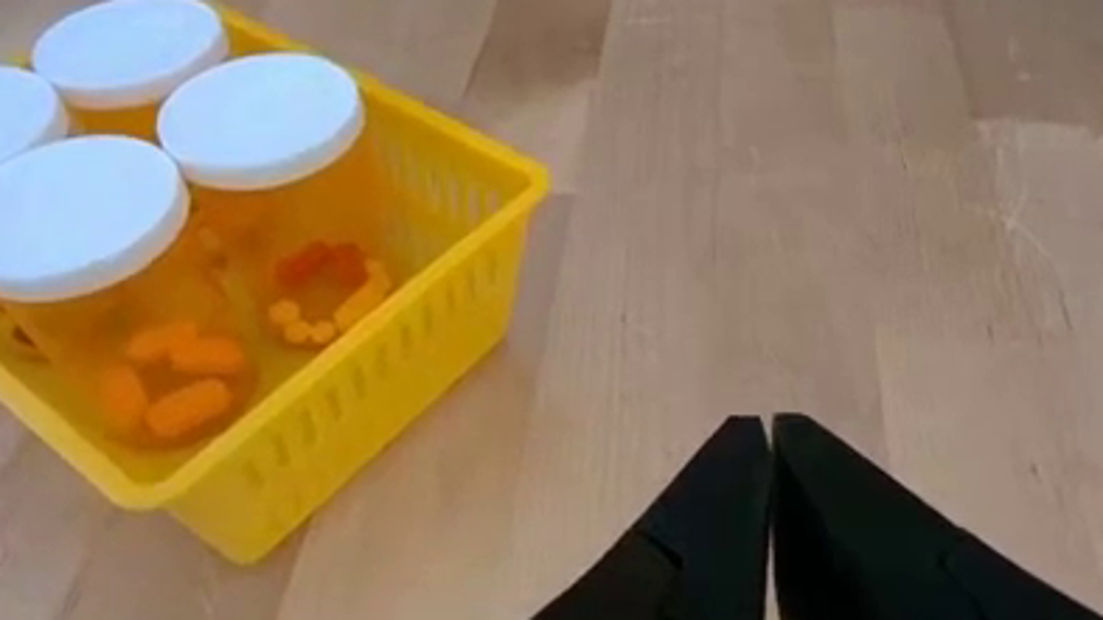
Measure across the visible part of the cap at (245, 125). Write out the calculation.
Actual size ~ 4.4 cm
Endpoints: (169, 151), (358, 88)
Apparent size = sqrt((358 - 169)**2 + (151 - 88)**2) = 199 px
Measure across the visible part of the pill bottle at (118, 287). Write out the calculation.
Actual size ~ 4.1 cm
Endpoints: (46, 351), (187, 227)
Apparent size = sqrt((187 - 46)**2 + (351 - 227)**2) = 188 px
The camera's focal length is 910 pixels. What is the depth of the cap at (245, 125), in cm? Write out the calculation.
Depth = focal length * actual size / apparent size = 910 * 4.4 / 199 = 20.1 cm
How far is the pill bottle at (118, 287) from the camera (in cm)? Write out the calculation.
Depth = focal length * actual size / apparent size = 910 * 4.1 / 188 = 19.8 cm
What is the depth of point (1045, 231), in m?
0.29
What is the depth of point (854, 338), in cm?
26.1
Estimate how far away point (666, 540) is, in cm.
7.3
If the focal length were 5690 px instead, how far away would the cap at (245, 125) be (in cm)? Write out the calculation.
Depth = focal length * actual size / apparent size = 5690 * 4.4 / 199 = 125.8 cm
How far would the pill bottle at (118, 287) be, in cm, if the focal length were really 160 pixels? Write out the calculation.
Depth = focal length * actual size / apparent size = 160 * 4.1 / 188 = 3.5 cm
